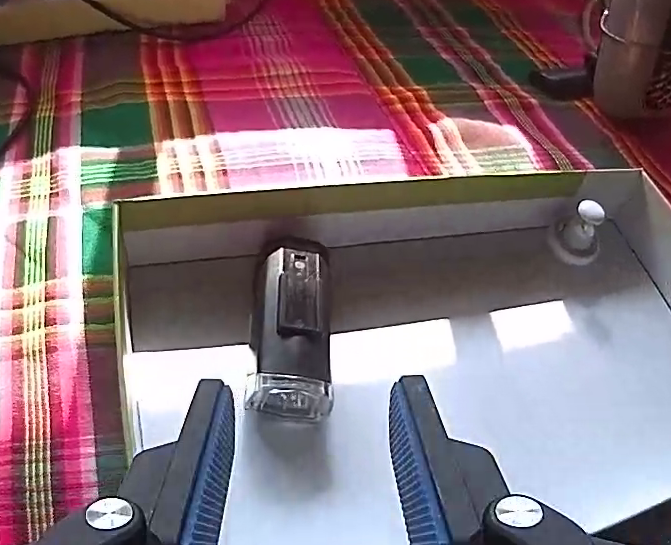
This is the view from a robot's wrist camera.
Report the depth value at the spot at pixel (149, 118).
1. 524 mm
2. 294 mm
2
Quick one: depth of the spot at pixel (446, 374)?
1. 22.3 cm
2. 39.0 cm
1
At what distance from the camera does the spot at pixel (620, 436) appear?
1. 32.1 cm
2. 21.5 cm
2
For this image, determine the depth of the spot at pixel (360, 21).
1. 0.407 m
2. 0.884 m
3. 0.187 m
1
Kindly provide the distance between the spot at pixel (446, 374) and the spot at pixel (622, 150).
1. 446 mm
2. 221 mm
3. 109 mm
2
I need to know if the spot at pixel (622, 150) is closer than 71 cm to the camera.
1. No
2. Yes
2
